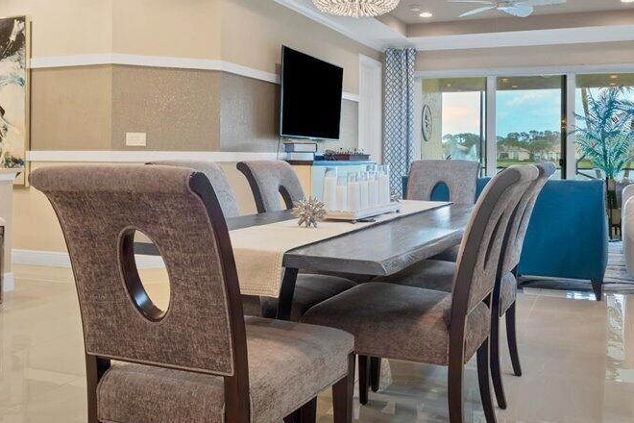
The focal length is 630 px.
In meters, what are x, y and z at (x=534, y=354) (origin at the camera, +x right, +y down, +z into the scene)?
(1.08, 0.70, 3.08)

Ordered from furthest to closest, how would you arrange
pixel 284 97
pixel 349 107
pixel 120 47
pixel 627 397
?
pixel 349 107
pixel 284 97
pixel 120 47
pixel 627 397

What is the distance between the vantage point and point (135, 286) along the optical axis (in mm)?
1515

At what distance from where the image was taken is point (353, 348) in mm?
1862

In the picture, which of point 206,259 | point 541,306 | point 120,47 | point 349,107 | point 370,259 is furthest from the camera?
point 349,107

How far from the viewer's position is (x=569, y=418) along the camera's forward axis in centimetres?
232

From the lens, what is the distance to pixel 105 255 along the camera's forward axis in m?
1.48

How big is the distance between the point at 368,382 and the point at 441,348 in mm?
805

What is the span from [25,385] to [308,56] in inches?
175

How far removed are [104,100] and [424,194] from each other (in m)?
2.78

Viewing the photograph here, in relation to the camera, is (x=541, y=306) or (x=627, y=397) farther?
(x=541, y=306)

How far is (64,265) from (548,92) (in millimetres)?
6355

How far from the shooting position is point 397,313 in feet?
6.63

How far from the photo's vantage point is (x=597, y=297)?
4.21m

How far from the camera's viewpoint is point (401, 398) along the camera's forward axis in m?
2.58

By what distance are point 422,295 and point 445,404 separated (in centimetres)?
59

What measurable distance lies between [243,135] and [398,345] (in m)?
4.04

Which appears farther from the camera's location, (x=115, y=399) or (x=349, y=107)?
(x=349, y=107)

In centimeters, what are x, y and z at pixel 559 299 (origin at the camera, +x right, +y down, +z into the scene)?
(166, 60, 423)

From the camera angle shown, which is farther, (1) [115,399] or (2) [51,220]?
(2) [51,220]

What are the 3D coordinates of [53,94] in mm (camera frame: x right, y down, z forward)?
(-2164, -981, 5401)

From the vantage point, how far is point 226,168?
5.53 meters

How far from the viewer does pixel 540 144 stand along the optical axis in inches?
334
